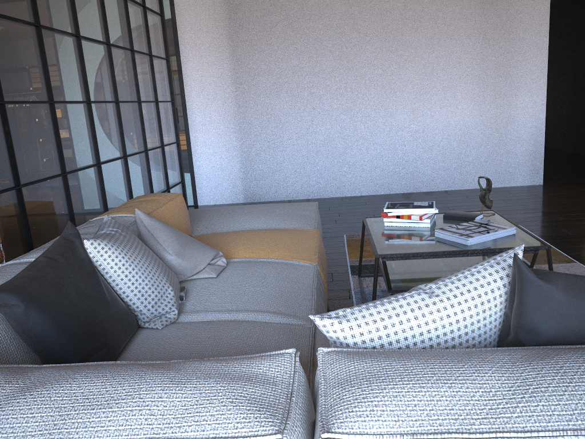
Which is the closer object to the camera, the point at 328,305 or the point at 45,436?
the point at 45,436

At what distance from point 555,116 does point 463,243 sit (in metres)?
7.54

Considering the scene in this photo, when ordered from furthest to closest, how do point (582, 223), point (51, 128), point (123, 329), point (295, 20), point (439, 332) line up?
point (295, 20), point (582, 223), point (51, 128), point (123, 329), point (439, 332)

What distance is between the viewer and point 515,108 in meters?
5.52

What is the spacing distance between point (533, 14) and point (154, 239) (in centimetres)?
500

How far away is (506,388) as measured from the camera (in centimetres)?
76

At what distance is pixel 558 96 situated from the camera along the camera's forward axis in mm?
8472

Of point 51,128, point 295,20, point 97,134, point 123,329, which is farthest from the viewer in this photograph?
point 295,20

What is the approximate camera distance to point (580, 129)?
7791mm

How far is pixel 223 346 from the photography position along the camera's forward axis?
58.7 inches

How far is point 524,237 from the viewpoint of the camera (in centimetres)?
236

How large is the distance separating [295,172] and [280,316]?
4.20 m

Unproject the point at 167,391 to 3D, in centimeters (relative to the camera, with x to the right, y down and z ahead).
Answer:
(-20, 27, 81)

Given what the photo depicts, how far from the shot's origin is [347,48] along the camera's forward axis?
548 cm

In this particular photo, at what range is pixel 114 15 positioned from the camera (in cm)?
350

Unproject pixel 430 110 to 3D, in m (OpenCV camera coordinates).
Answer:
(1.52, -1.24, 5.58)

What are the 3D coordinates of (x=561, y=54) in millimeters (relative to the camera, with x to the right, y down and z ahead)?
(4395, -2752, 8266)

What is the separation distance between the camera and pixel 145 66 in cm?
406

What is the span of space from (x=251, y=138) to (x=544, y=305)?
5.05m

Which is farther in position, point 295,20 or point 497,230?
point 295,20

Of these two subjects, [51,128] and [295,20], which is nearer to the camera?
[51,128]

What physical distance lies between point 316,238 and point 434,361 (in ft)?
6.54

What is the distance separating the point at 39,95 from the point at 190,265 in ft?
4.20
